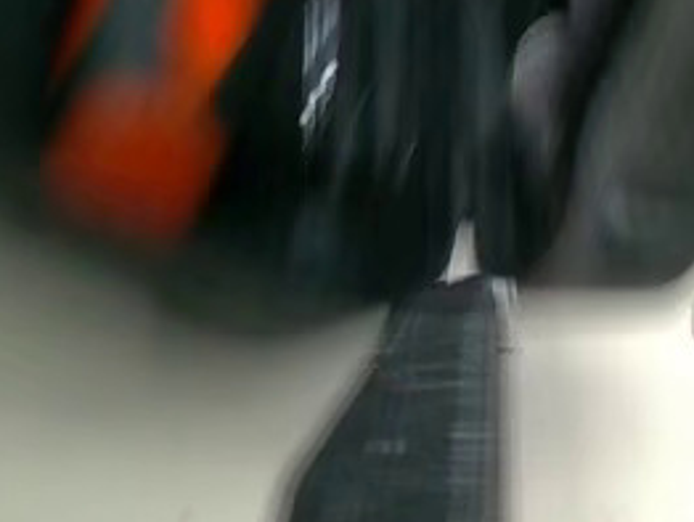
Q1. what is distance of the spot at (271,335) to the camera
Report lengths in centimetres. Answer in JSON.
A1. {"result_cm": 17.1}

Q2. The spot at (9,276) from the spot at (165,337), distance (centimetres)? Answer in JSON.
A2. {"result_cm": 2.3}

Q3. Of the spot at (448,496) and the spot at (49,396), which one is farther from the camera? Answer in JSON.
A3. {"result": "spot at (49,396)"}

